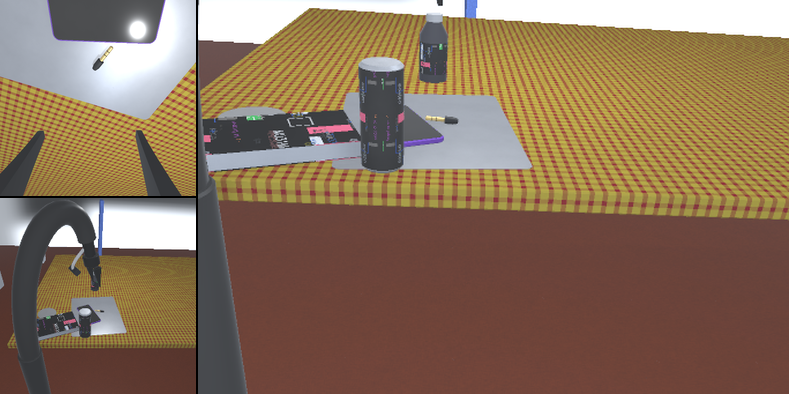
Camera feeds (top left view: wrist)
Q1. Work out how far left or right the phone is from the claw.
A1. Right: 0.6 in

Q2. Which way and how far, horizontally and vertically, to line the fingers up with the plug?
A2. Right: 0.3 in, up: 0.4 in

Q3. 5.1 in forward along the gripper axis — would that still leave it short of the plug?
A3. Yes

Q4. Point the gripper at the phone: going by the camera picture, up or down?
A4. Up

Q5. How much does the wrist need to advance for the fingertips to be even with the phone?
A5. 6.4 in

